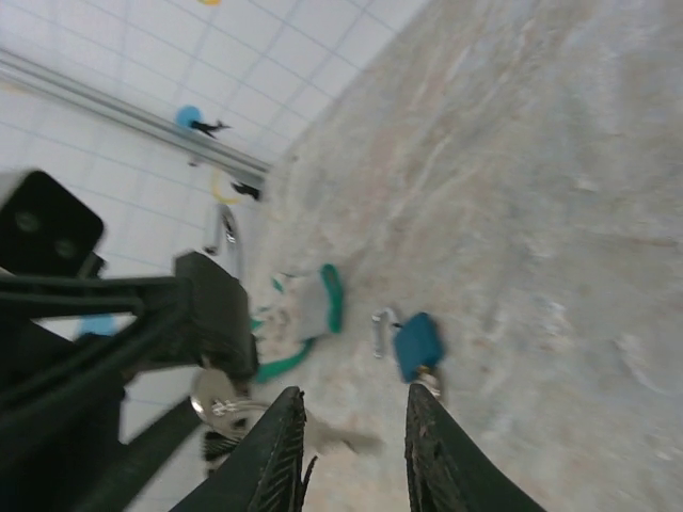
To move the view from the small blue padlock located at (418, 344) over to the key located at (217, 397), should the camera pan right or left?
left
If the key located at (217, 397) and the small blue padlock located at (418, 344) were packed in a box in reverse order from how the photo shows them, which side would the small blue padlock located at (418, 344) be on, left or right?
left
